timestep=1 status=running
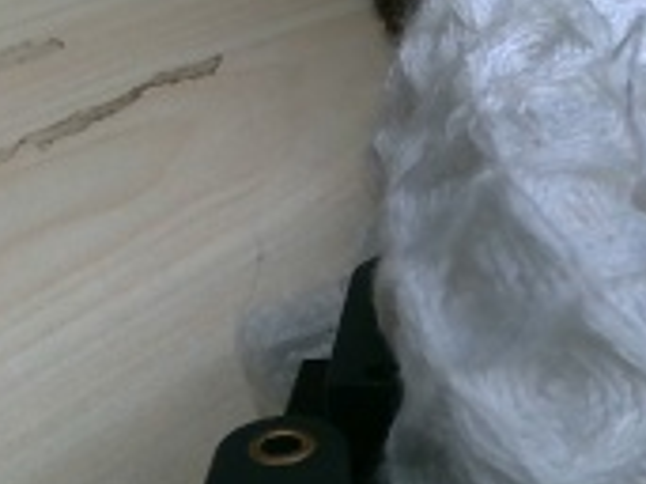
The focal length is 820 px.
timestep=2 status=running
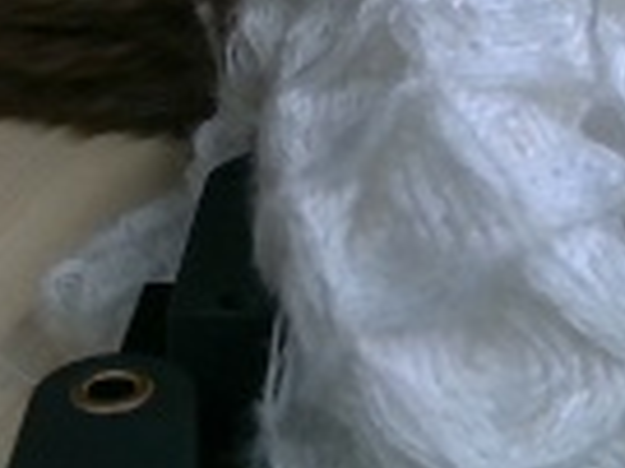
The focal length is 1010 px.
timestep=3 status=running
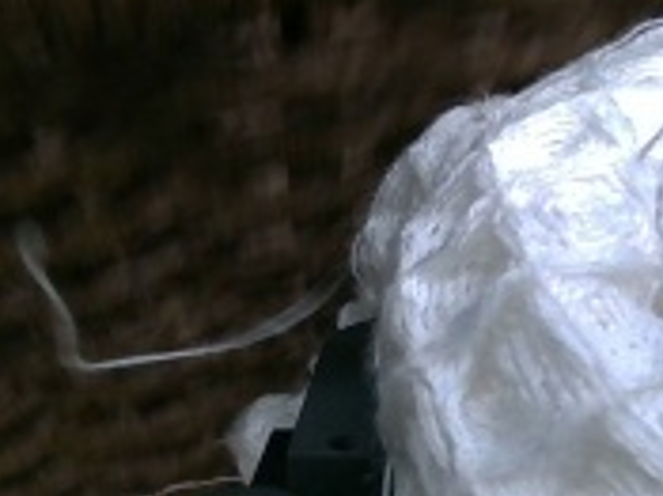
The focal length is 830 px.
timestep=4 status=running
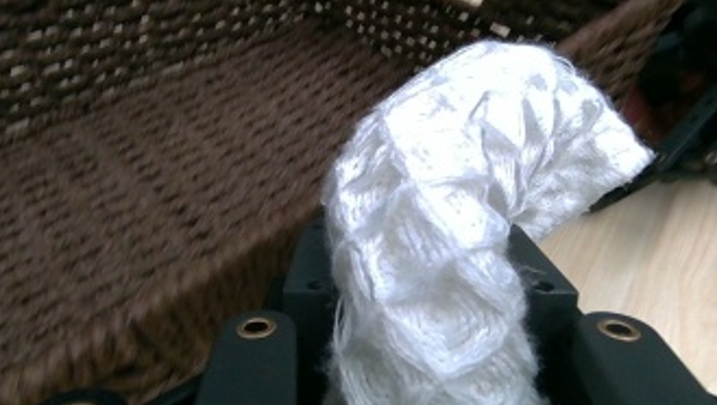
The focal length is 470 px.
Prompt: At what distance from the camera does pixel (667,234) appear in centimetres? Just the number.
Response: 25.4

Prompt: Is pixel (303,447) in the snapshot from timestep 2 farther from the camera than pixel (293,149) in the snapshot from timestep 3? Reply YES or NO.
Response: NO.

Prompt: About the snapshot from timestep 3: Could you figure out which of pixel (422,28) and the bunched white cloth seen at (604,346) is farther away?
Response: pixel (422,28)

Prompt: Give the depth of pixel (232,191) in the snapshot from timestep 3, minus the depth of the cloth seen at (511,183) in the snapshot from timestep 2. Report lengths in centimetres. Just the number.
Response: 3.0

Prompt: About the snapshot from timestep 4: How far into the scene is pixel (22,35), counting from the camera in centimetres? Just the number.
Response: 29.3

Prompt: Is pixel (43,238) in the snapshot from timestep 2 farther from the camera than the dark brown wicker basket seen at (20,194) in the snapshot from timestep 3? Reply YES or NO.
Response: YES.

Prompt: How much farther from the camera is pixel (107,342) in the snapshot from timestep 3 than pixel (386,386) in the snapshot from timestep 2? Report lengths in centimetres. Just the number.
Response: 4.1

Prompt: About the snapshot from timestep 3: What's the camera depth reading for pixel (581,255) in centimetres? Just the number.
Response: 7.0

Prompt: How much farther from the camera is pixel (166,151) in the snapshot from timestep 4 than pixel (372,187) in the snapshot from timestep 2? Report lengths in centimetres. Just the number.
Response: 22.8

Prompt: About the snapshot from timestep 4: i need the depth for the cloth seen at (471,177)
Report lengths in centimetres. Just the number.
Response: 7.4

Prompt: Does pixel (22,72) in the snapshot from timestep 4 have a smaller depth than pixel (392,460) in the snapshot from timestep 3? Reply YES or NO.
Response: NO.

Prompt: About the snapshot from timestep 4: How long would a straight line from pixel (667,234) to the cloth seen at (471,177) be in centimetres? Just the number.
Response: 23.7

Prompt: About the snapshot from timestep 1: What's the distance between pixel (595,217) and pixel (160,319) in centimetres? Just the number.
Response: 11.5

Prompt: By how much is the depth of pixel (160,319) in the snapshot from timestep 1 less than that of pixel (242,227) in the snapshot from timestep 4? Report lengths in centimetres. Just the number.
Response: 8.9

